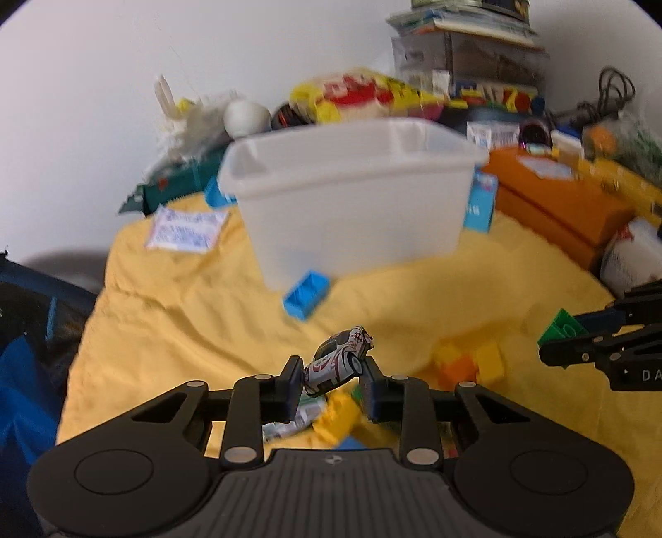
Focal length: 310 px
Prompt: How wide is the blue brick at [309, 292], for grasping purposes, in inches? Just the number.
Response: 1.1

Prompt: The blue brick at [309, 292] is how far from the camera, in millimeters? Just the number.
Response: 302

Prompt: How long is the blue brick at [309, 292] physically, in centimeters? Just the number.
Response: 5.4

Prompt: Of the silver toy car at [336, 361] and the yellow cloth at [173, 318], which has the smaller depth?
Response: silver toy car

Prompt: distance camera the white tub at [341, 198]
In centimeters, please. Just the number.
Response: 27.0

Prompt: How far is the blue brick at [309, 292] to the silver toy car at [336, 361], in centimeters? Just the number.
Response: 16.7

